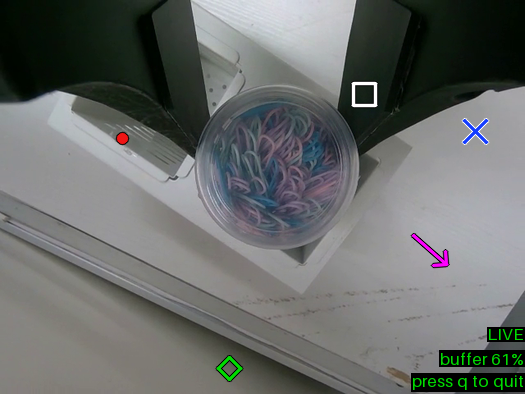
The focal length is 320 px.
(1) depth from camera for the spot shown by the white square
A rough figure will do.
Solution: 102mm
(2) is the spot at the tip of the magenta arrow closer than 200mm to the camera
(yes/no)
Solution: no
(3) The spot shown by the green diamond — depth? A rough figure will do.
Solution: 344mm
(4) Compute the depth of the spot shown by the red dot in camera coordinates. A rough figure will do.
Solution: 196mm
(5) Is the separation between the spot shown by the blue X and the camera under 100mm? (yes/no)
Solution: no
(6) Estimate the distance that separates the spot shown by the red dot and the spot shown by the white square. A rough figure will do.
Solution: 150mm
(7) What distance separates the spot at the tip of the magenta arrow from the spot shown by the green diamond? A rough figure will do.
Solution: 249mm
